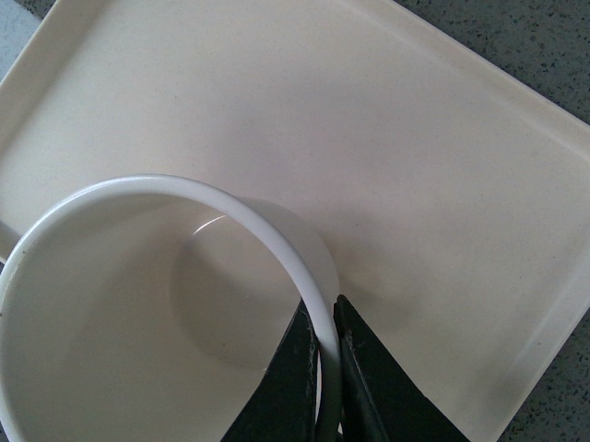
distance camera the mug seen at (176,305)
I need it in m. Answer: around 0.178m
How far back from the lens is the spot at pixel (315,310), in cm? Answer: around 8.1cm
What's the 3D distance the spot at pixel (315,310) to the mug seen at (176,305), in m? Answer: around 0.117m
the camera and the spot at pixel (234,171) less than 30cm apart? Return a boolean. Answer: true
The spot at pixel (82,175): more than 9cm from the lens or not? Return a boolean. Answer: true
